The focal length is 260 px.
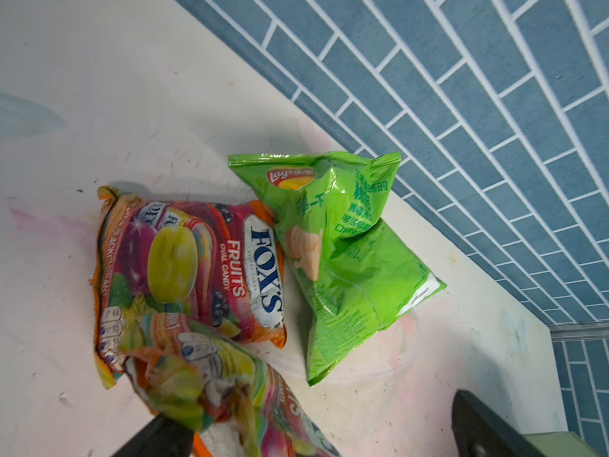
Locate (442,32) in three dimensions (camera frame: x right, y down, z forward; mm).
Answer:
(146, -192, 281)

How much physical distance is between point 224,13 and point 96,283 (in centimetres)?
31.4

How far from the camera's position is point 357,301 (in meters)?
0.20

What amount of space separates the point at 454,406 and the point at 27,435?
0.23 m

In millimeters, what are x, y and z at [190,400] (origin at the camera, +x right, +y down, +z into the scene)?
(-35, 49, 81)

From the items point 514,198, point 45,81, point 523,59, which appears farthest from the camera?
point 514,198

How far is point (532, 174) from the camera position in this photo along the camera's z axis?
1.193 feet

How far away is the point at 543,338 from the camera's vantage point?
2.009ft

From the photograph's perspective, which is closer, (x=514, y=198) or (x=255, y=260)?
(x=255, y=260)

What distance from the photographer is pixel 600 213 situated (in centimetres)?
37.5

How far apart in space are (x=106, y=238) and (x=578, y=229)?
0.63 m

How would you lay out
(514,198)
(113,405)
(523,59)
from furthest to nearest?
(514,198), (523,59), (113,405)

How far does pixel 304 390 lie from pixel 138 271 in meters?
0.17

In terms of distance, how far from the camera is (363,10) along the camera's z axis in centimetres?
28.8

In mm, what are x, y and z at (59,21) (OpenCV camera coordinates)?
(-199, -158, 244)

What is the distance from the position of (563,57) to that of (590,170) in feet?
0.55

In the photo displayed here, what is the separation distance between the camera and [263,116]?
32.7cm

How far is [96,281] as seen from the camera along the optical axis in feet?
0.57

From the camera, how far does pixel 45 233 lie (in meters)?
0.19

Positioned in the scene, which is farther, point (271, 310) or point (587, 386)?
point (587, 386)

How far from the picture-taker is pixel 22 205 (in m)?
0.19

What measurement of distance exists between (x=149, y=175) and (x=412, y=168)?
0.35 m

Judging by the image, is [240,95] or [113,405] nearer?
[113,405]
